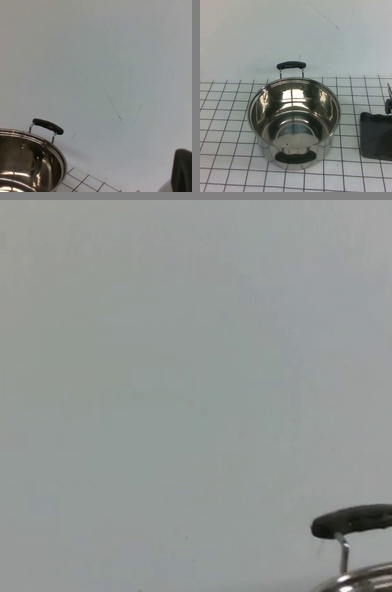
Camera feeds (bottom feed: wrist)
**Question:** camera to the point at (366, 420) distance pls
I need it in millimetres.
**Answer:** Approximately 659 millimeters

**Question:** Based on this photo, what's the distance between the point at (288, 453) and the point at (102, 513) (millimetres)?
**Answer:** Approximately 158 millimeters

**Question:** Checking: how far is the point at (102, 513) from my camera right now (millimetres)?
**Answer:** Approximately 603 millimeters

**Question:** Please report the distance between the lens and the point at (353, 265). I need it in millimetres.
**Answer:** Approximately 627 millimeters

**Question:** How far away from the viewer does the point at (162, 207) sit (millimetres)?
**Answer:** Approximately 575 millimeters

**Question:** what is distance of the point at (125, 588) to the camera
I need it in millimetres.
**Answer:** Approximately 621 millimeters

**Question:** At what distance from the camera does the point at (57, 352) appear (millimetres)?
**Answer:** Approximately 569 millimeters

